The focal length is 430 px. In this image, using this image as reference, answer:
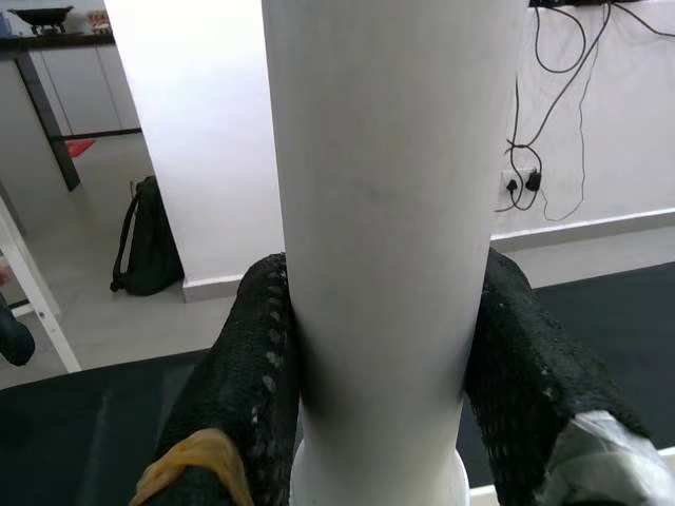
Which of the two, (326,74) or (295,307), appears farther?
(295,307)

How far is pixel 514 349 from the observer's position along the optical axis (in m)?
0.063

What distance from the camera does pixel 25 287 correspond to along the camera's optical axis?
39.26 inches

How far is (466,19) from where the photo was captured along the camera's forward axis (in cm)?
5.1

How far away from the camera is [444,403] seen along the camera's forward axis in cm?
7.6

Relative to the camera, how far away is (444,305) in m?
0.064

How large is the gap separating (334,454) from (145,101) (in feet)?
3.951

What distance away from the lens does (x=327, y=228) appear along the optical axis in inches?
2.38

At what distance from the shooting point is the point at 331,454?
0.083 meters

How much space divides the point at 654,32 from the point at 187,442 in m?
1.646

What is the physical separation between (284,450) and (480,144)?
2.04 inches

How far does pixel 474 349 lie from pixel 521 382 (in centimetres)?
1.6

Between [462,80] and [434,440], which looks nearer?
[462,80]

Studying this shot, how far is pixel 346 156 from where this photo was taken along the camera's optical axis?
56 millimetres

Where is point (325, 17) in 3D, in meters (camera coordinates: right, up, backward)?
(-0.002, 0.028, -0.052)

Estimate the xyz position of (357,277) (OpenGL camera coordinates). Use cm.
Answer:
(0.3, -0.4, -6.2)

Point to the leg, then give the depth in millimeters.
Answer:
[390, 210], 57 millimeters
